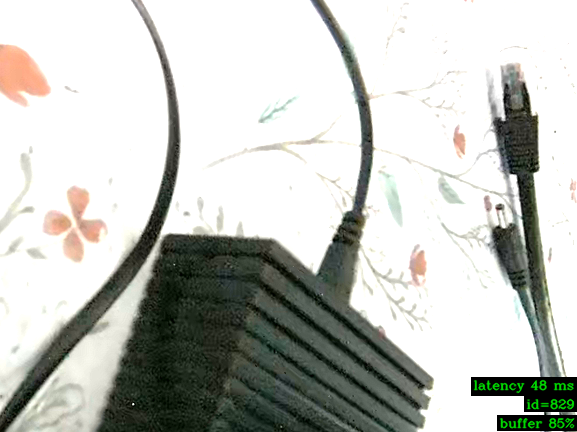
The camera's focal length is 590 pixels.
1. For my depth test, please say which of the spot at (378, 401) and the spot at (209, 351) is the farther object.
the spot at (378, 401)
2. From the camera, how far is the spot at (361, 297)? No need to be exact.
175 mm
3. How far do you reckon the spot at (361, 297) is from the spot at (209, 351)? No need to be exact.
84 mm
